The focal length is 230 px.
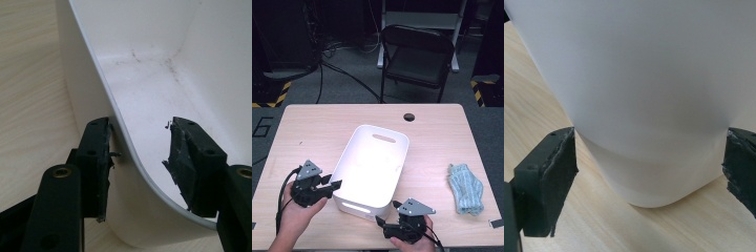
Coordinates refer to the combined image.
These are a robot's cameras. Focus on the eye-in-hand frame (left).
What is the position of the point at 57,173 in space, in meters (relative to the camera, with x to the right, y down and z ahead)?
(-0.022, 0.015, 0.071)

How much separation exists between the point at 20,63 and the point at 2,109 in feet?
0.254

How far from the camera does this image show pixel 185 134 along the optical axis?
0.303ft

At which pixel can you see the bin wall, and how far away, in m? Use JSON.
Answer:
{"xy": [240, 79], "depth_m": 0.279}

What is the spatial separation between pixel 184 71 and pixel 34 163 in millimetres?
242

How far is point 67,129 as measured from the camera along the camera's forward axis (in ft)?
0.828

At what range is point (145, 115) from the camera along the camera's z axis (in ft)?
0.917

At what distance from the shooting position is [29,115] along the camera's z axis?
0.255 meters

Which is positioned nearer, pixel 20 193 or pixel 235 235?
pixel 235 235

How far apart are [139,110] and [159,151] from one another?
2.33 inches

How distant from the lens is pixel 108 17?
0.290 meters

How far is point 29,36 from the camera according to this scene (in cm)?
33.2

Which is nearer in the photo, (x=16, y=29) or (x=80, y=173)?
(x=80, y=173)

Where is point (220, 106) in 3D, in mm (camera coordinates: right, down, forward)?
(122, -25, 298)

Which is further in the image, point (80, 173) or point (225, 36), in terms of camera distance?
point (225, 36)

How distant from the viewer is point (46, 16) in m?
0.365

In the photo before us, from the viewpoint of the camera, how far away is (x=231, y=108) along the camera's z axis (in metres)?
0.289

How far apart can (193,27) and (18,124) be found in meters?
0.270
